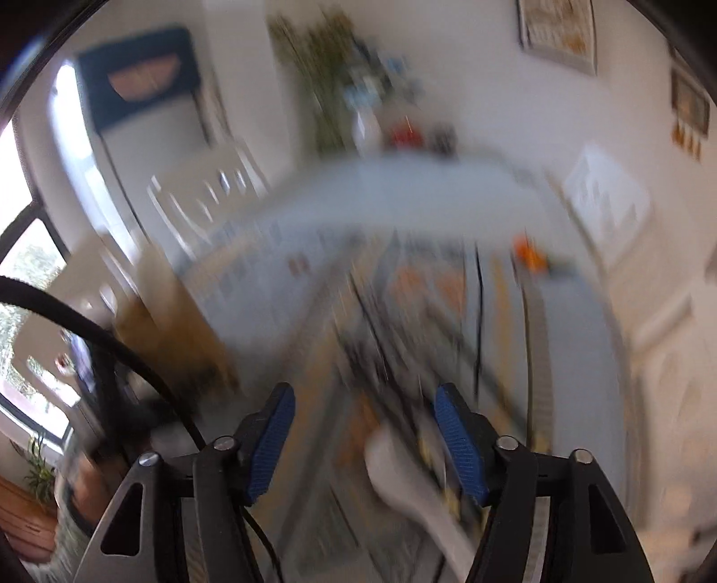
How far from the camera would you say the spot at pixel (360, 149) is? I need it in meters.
approx. 0.768 m
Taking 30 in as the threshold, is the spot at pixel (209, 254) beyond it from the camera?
no
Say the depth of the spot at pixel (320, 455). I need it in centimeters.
approx. 22.9 cm
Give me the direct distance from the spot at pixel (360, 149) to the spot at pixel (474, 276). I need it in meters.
approx. 0.654 m
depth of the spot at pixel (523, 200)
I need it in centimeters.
approx. 52.6 cm
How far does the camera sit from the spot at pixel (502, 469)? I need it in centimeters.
approx. 6.0 cm
